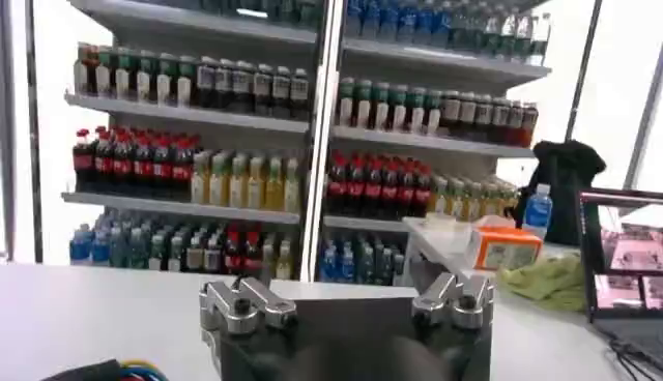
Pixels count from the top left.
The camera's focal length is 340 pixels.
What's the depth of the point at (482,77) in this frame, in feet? around 5.2 ft
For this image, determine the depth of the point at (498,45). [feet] around 4.6 ft
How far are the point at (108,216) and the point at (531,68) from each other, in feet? around 6.4 ft
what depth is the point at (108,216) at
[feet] around 5.0 ft
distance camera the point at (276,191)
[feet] around 4.5 ft
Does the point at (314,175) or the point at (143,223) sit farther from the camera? the point at (143,223)
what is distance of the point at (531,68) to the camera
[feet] around 4.6 ft
